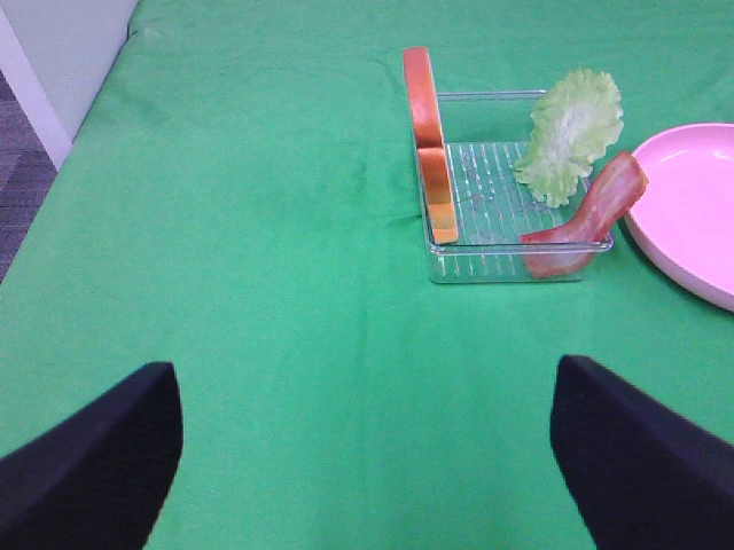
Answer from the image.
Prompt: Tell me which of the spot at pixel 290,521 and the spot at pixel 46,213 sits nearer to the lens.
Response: spot at pixel 290,521

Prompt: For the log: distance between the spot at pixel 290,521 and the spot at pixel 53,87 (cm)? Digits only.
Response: 44.0

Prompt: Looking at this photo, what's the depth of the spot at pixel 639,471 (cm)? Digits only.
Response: 8.9

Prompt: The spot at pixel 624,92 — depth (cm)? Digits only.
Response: 60.9

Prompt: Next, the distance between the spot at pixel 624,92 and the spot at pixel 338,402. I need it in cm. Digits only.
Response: 46.0

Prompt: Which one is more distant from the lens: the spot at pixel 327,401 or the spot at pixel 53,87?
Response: spot at pixel 53,87

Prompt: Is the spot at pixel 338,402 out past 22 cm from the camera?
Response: Yes.

